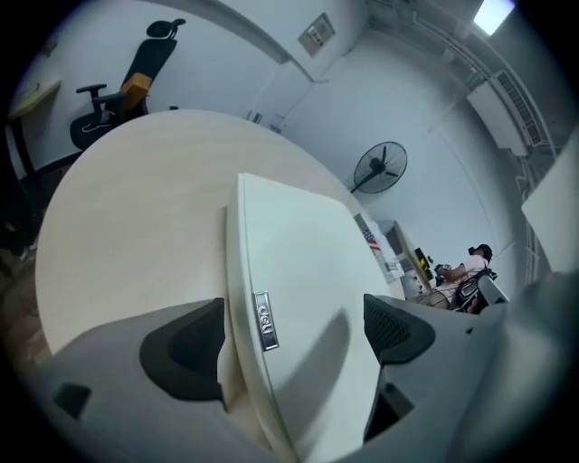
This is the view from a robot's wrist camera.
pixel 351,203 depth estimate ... 0.630 meters
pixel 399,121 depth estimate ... 1.308 meters
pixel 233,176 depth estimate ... 0.238 meters
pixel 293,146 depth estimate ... 0.647 meters
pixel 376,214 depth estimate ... 2.006 meters
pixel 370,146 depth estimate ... 1.665 meters
